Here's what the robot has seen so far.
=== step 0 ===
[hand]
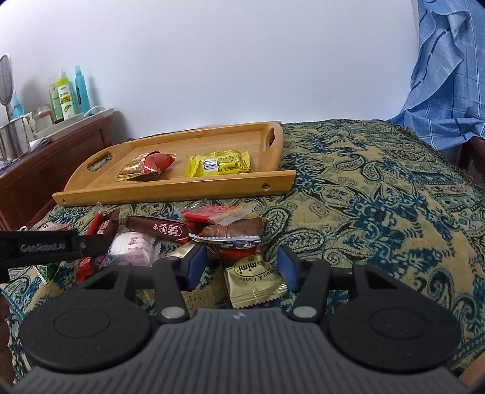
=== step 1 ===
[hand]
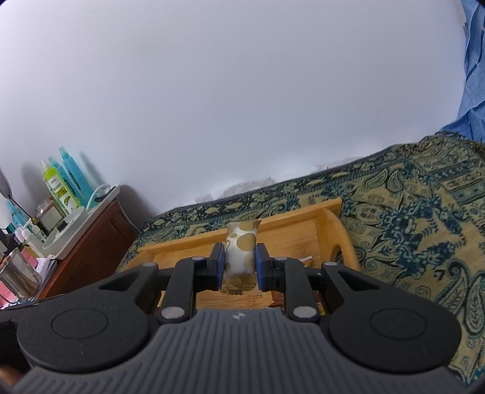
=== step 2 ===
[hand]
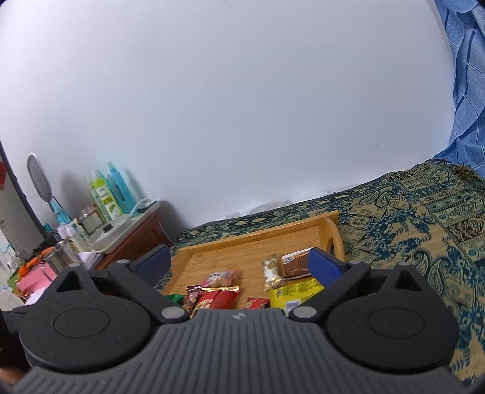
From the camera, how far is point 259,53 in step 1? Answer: 376mm
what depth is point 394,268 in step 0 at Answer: 139mm
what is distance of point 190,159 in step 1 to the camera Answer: 535mm
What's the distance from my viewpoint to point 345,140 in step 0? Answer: 374mm
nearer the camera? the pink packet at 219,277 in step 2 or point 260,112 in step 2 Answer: The pink packet at 219,277 in step 2
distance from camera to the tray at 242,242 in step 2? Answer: 474mm
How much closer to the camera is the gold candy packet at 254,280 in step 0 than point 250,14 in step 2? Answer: 297mm
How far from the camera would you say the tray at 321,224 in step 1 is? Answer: 278mm
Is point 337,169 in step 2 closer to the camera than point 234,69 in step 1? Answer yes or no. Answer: No
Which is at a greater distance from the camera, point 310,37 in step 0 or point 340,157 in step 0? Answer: Point 310,37 in step 0
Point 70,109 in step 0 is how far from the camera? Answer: 557mm
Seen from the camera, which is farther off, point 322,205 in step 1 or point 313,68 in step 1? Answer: Point 313,68 in step 1
